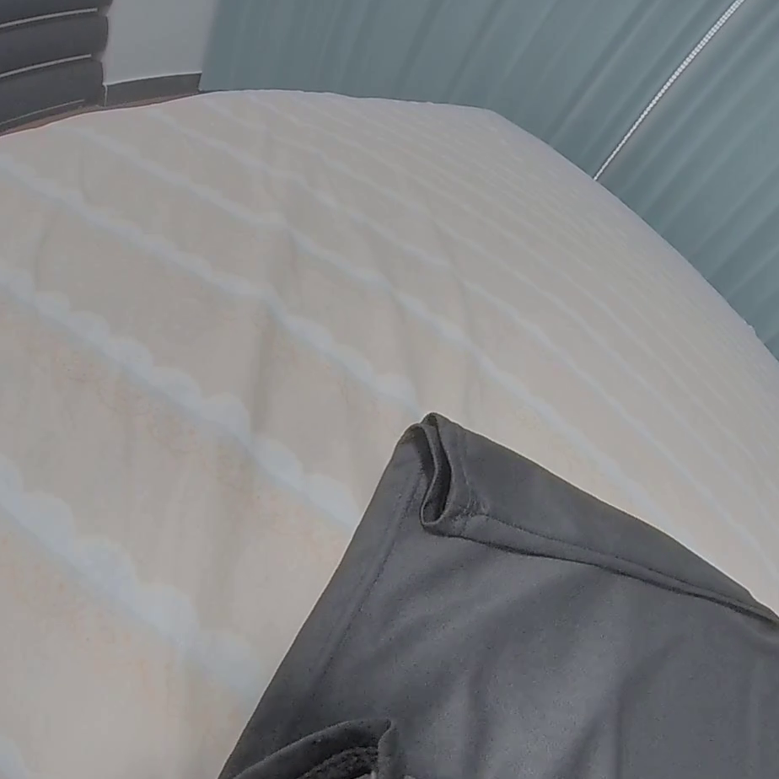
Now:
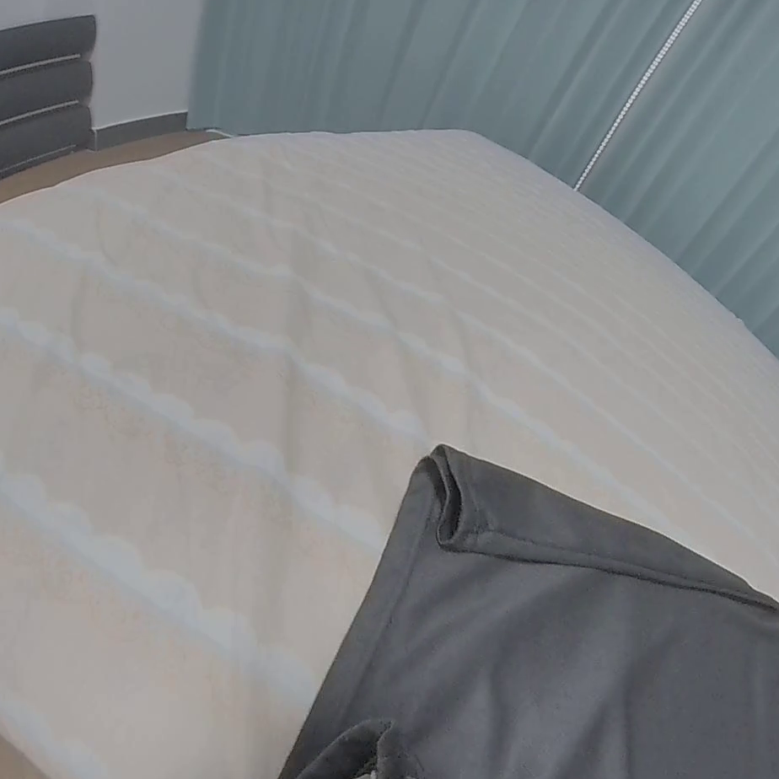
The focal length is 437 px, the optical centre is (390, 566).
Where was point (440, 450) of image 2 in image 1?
[432, 419]
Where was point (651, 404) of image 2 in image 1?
[659, 396]
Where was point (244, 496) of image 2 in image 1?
[201, 456]
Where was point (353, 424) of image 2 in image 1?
[335, 384]
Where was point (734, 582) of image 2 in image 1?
[736, 591]
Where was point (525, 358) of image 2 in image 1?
[531, 334]
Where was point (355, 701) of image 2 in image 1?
[312, 698]
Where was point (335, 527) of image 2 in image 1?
[302, 497]
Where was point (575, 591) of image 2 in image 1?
[570, 589]
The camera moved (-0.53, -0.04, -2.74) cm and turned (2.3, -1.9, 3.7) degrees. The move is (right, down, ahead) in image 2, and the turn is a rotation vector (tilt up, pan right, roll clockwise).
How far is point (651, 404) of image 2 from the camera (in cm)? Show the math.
Same point in image 1: (659, 396)
Lens distortion: too large to triangulate
Estimated depth ~ 38.1 cm
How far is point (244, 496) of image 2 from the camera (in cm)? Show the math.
Same point in image 1: (201, 456)
Lens distortion: too large to triangulate
Estimated depth ~ 19.4 cm
